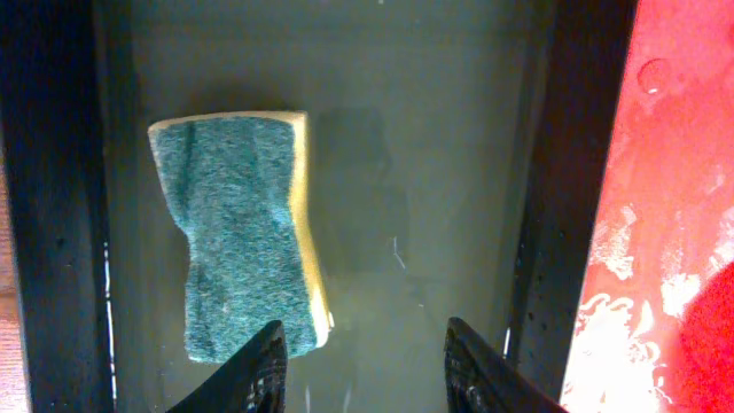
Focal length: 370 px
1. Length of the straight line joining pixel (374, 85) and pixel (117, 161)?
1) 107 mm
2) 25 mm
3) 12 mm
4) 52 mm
1) 107 mm
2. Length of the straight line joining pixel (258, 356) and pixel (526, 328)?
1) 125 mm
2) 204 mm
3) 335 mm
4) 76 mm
1) 125 mm
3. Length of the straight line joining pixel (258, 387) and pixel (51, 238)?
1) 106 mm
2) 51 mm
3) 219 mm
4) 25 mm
1) 106 mm
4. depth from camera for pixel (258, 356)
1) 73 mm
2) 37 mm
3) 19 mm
1) 73 mm
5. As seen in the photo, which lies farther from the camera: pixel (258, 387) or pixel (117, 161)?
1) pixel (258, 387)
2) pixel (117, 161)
2) pixel (117, 161)
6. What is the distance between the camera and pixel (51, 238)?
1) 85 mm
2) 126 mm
2) 126 mm
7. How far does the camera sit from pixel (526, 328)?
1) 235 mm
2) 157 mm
2) 157 mm
